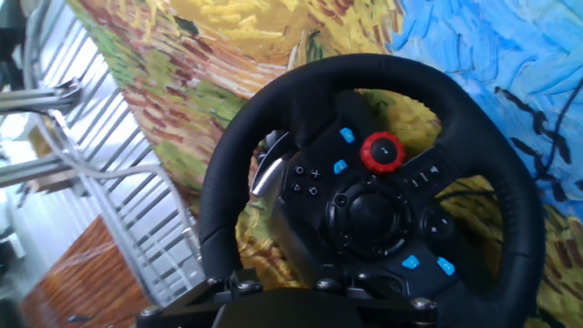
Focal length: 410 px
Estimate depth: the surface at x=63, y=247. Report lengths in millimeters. 1063
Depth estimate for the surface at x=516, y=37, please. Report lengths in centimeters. 39
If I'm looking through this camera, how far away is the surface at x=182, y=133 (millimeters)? 649
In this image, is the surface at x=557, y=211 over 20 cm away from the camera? yep
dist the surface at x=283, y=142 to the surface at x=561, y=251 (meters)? 0.29
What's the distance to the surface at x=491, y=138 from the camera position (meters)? 0.33
